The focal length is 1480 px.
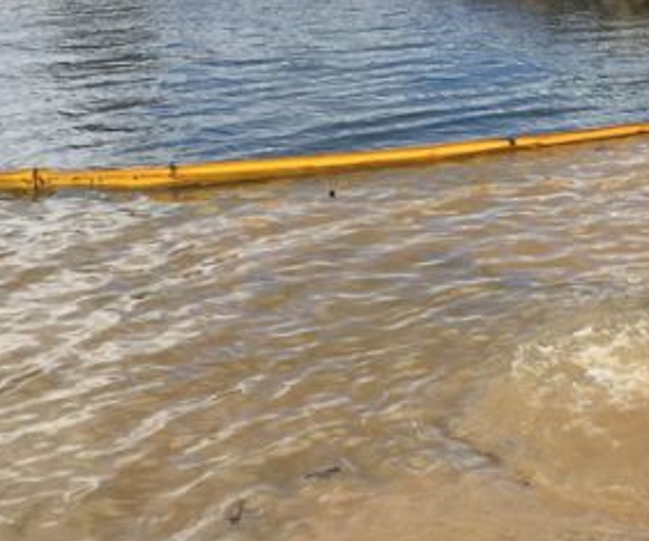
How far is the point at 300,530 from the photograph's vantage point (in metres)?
5.36

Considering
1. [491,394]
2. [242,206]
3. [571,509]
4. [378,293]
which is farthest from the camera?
[242,206]

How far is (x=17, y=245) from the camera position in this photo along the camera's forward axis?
8.40 m

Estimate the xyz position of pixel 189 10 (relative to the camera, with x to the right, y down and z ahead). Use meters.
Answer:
(-1.53, -2.95, 16.62)

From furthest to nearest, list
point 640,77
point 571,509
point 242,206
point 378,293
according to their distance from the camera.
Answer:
point 640,77
point 242,206
point 378,293
point 571,509

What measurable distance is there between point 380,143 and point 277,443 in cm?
505

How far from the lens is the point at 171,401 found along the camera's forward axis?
6.44 m

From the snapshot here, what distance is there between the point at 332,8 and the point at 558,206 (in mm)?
8357

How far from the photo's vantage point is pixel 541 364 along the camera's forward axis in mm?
6620

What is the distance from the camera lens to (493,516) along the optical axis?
17.6 ft

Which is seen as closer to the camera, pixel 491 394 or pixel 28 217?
pixel 491 394

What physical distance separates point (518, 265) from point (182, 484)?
2.87 meters

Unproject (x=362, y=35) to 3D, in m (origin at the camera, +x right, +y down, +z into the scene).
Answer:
(0.39, -2.43, 15.18)

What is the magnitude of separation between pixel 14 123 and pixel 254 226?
11.5ft

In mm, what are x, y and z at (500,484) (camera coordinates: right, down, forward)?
(661, 802, 5599)

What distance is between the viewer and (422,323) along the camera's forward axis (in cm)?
719

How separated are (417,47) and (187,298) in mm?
7469

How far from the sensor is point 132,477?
5793 millimetres

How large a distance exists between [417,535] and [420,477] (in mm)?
451

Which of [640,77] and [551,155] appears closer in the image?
[551,155]

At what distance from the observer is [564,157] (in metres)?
10.2

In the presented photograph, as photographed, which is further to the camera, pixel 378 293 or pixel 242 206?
pixel 242 206

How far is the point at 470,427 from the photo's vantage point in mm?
6095
